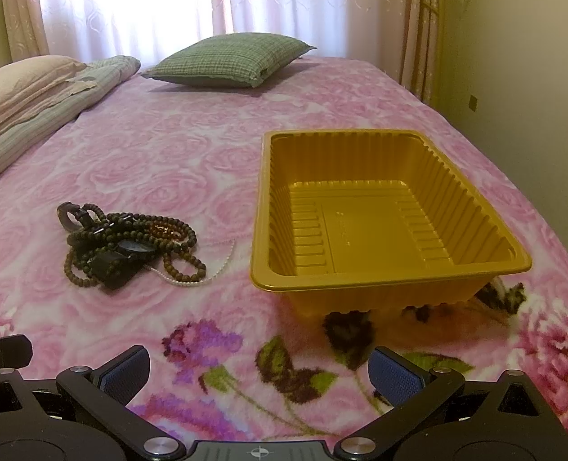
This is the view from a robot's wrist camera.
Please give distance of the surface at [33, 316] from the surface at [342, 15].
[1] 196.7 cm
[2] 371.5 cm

[1] 196.7 cm

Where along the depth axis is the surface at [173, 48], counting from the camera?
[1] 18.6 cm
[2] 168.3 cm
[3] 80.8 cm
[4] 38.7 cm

[2] 168.3 cm

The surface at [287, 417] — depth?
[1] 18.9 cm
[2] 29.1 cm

[1] 18.9 cm

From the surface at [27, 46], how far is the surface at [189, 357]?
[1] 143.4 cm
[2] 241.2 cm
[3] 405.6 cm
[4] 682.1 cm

[2] 241.2 cm

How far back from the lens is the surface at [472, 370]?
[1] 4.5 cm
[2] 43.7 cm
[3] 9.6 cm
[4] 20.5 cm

[4] 20.5 cm

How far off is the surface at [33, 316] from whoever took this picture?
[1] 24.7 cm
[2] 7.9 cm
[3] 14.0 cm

[1] 24.7 cm

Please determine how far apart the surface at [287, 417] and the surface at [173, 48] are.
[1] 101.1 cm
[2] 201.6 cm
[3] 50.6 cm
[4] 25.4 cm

[2] 201.6 cm

